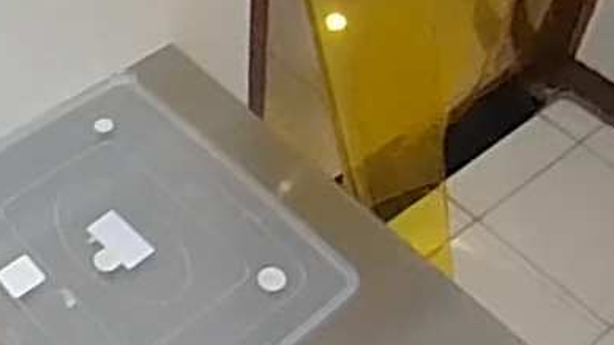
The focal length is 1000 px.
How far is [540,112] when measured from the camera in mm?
2312

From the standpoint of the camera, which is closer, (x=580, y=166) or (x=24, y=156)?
(x=24, y=156)

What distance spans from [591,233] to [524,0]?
48.9 cm

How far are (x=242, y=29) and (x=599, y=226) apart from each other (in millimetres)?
1186

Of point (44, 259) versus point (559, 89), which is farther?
point (559, 89)

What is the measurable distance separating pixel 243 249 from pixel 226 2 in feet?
1.075

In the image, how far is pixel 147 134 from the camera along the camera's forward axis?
1022 mm

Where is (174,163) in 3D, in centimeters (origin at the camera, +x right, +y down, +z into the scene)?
(-13.4, -1.0, 100.3)

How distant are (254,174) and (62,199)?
195mm

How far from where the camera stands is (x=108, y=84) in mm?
1052

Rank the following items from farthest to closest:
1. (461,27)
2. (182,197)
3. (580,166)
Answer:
(580,166)
(461,27)
(182,197)

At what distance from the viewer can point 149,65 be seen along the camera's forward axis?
108.1cm

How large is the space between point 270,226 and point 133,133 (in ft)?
0.601

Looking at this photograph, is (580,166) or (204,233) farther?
(580,166)

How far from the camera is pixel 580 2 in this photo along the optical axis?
2004 millimetres

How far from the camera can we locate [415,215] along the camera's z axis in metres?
1.277

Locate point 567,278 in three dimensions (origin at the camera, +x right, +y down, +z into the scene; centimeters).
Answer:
(51.6, 21.3, 209.8)

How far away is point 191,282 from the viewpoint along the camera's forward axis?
0.914m

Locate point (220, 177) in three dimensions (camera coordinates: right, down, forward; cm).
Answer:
(-8.7, 0.5, 99.9)

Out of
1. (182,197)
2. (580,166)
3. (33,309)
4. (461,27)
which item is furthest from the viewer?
(580,166)

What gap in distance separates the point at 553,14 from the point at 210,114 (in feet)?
3.822

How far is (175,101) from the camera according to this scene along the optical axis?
3.474 ft

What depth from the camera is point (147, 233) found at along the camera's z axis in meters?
0.944
